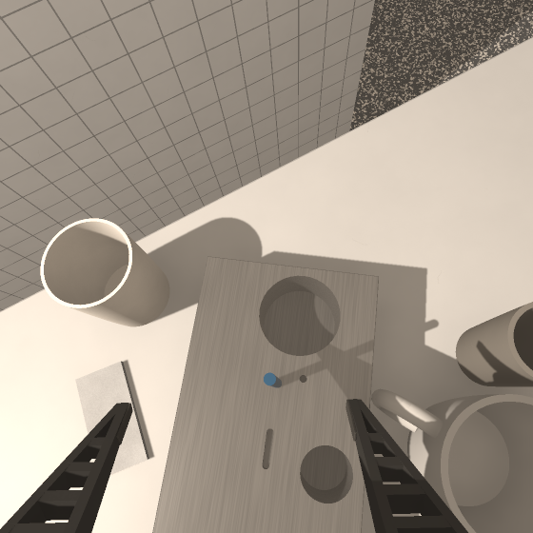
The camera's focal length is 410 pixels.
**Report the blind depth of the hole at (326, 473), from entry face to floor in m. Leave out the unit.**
0.032

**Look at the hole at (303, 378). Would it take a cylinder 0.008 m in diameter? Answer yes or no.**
no

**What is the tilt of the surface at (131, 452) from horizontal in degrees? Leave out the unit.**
0

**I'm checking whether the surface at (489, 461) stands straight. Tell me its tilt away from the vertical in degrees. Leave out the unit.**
90

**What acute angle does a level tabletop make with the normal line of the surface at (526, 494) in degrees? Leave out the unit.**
4

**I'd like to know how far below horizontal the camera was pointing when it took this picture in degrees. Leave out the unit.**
72

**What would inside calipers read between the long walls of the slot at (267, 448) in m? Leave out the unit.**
0.004

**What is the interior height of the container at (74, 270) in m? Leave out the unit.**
0.073

